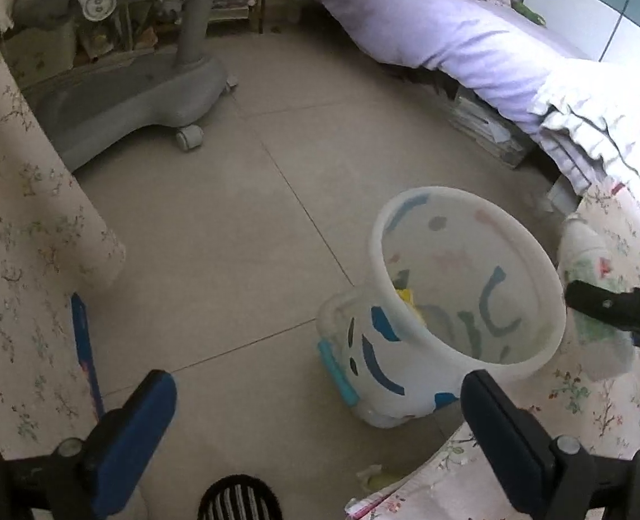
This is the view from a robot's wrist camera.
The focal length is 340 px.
40 cm — is the spot at pixel <418, 51> closer than that to the camera? Reply YES or NO. -> NO
Estimate, in the real 3D scene, the distance from the spot at pixel <233, 137> to the spot at pixel <420, 353>. -> 72.2 cm
Distance from camera to the spot at pixel <127, 208>: does it exceed 120 cm? Reply YES or NO. -> NO
How far does the camera sit from the spot at pixel <233, 137>? -> 77.8 cm
which is nearer, the spot at pixel <420, 353> or the spot at pixel <84, 389> -> The spot at pixel <420, 353>
the camera and the spot at pixel <56, 282> more than 60 cm apart? Reply YES or NO. -> NO
What is the depth value of the spot at pixel <45, 140>? -> 25.6 cm
